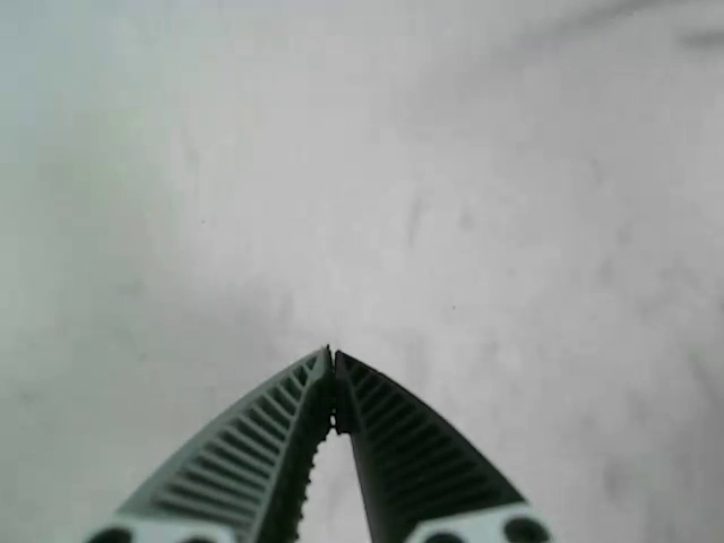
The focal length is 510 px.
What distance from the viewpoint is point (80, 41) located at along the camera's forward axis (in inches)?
7.22

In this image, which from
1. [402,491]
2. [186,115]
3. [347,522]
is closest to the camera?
[402,491]

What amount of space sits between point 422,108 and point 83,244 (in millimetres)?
121

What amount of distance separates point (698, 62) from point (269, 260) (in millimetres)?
150

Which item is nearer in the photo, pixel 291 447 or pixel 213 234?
pixel 291 447

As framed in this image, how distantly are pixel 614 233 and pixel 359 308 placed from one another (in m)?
0.081

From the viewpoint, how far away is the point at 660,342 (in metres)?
0.152

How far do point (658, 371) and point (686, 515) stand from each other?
0.041 meters

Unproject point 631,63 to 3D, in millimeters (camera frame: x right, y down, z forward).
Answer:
(90, -64, 165)

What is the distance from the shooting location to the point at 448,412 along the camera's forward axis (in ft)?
0.506

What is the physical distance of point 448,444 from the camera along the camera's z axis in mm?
95

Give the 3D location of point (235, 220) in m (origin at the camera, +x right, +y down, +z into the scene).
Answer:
(-0.038, -0.015, 0.168)

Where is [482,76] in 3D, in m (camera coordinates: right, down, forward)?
(0.043, -0.062, 0.168)

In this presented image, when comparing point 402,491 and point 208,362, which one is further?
point 208,362

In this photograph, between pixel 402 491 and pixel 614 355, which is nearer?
pixel 402 491

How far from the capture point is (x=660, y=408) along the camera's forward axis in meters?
0.150

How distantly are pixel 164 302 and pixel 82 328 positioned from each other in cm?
2.8

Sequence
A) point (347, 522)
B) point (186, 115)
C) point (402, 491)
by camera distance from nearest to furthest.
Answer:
point (402, 491)
point (347, 522)
point (186, 115)

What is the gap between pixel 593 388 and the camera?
15.2 cm

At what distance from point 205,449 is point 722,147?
0.555ft

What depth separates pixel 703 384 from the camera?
0.489ft

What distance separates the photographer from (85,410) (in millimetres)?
164

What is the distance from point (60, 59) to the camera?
18.3 centimetres
